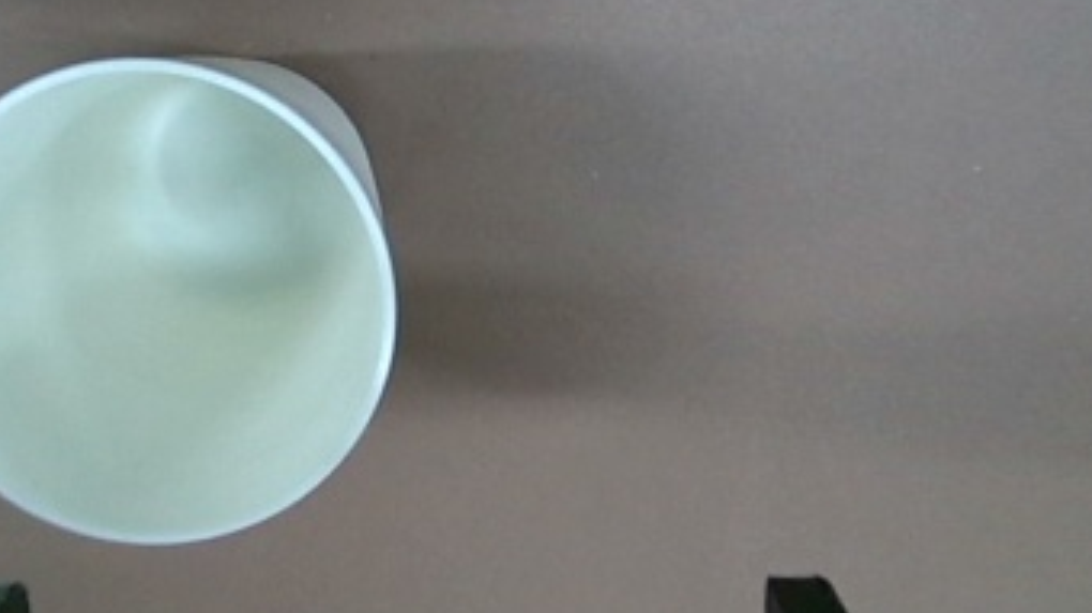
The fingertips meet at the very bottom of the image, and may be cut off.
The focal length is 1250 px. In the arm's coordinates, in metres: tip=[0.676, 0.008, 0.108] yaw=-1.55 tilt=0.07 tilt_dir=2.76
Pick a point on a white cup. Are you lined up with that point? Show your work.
White cup: at (146, 271)
Going straight down, the gripper lands at: (437, 330)
Gap right in the picture ≈ -0.061 m
Gap up in the picture ≈ 0.016 m
Picture right, in the arm's axes = (cos(yaw), sin(yaw)) = (cos(-1.55), sin(-1.55)) = (0.021, -1.000)
Picture up, in the arm's axes = (-sin(yaw), cos(yaw)) = (1.000, 0.021)
Move = gap right × picture right + gap up × picture up = -0.061 × (0.021, -1.000) + 0.016 × (1.000, 0.021) = (0.015, 0.061) m
Target = tip + move = (0.676, 0.008) + (0.015, 0.061) = (0.691, 0.069) m
Length of the move = √(0.015² + 0.061²) = 0.063 m
Lined up (within 0.02 m)? 0.063 ≥ 0.02, so no
